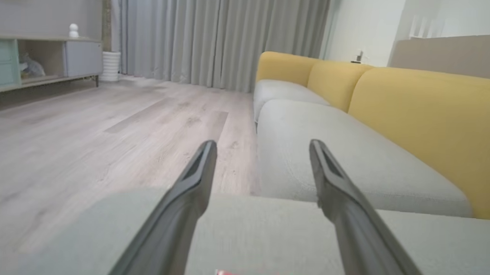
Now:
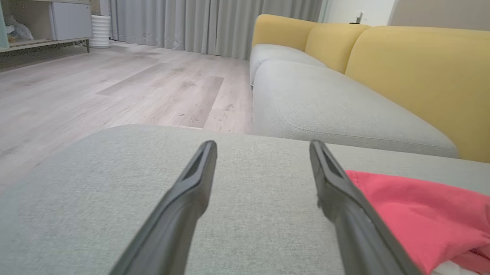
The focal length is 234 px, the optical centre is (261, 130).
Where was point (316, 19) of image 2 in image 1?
[317, 55]
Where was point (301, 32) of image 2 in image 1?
[303, 68]
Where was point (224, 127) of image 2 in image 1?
[229, 166]
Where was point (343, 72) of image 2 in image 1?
[346, 110]
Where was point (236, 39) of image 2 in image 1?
[241, 73]
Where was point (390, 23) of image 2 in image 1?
[390, 63]
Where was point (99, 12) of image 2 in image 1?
[110, 48]
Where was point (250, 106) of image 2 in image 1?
[254, 143]
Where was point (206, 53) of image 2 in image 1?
[211, 86]
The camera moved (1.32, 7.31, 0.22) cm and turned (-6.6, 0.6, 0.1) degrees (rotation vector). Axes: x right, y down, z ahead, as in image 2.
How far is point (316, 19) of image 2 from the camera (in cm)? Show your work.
Same point in image 1: (317, 55)
Lens distortion: small
With the camera's turn undone = (317, 55) rotated by (6.6, -0.6, -0.1) degrees = (317, 24)
Disparity in y = 24 − 19 = 5 px, too small to triangulate
Depth ≈ 341.4 cm
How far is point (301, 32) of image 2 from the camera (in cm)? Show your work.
Same point in image 1: (303, 68)
Lens distortion: small
With the camera's turn undone = (303, 68) rotated by (6.6, -0.6, -0.1) degrees = (302, 38)
Disparity in y = 38 − 32 = 6 px, too small to triangulate
Depth ≈ 261.9 cm
